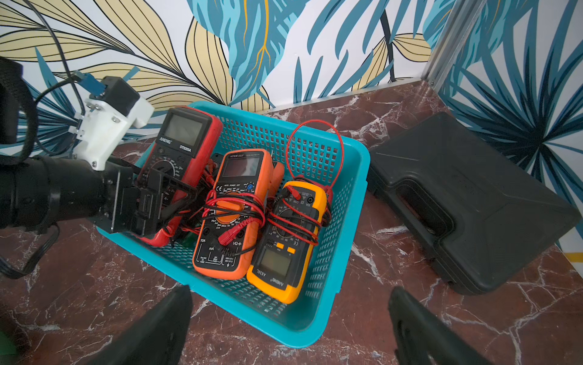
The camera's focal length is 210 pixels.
In the camera's view, shifting the gripper which way, right or left, would narrow the sideways gap to the red multimeter at (181,151)?
a: right
b: left
Answer: b
In a selfie-style mirrored version of this photo, is the red multimeter at (181,151) on the left side?
a: no
b: yes
Answer: a
